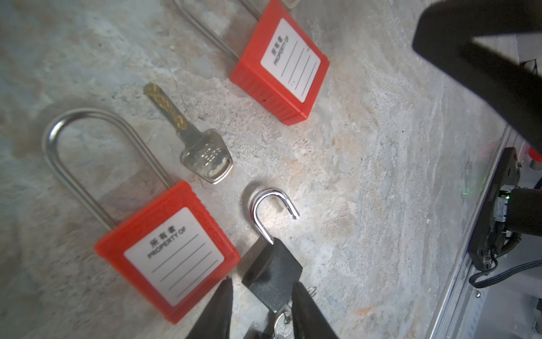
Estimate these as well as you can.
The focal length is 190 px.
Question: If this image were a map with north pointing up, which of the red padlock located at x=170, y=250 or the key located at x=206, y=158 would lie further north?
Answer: the key

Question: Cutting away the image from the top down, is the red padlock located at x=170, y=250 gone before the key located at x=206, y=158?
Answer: no

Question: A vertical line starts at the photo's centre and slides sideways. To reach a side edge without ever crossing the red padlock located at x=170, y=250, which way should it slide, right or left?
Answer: right

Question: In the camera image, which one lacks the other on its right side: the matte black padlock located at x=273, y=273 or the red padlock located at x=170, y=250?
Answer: the matte black padlock

